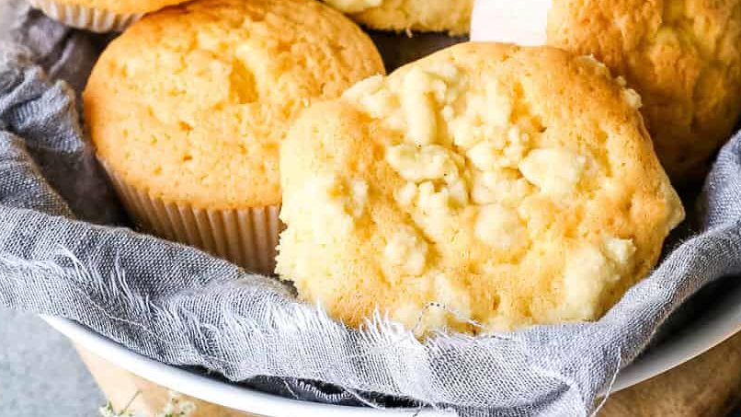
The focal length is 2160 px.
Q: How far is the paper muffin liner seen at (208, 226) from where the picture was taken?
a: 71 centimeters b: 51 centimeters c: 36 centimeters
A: b: 51 centimeters
